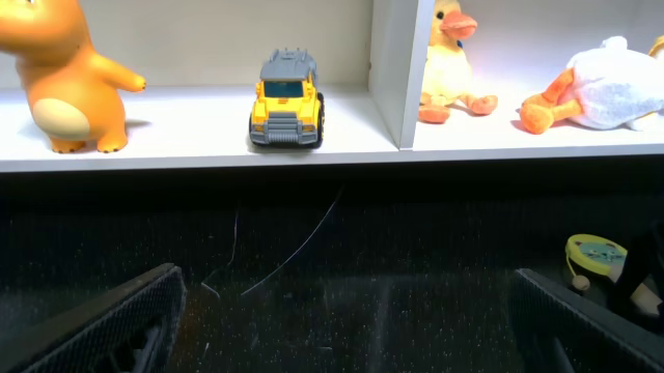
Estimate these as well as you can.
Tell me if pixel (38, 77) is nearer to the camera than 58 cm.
yes
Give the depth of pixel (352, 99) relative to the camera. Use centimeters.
Depth: 40.6 cm.
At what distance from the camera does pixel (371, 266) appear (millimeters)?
Depth: 314 mm.
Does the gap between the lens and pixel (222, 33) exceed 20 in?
no
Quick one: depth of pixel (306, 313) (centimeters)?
It's about 27.0 cm away.
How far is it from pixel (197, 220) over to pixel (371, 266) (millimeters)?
I get 194 mm.
